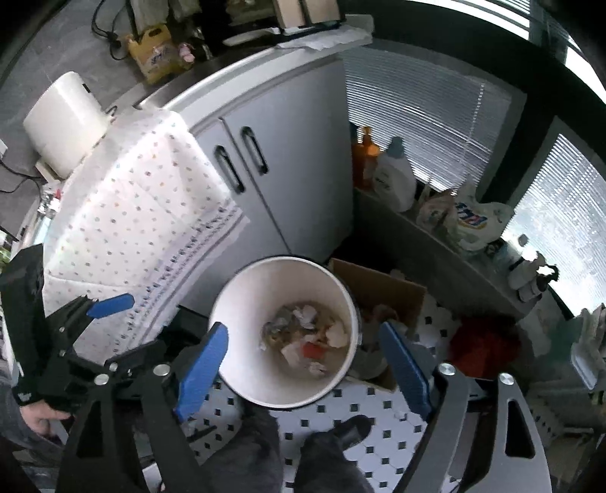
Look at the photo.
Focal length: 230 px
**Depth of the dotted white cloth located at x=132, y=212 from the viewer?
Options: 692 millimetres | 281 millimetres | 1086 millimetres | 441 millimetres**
281 millimetres

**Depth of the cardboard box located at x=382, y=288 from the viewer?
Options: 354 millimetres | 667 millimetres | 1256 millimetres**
667 millimetres

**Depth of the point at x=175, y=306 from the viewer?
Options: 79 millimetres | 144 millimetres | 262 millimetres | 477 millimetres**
477 millimetres

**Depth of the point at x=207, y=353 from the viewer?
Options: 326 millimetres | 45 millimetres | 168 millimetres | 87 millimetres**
87 millimetres

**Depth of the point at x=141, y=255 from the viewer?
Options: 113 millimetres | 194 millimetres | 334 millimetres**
334 millimetres

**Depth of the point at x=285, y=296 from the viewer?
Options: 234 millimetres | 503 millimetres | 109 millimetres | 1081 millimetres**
503 millimetres

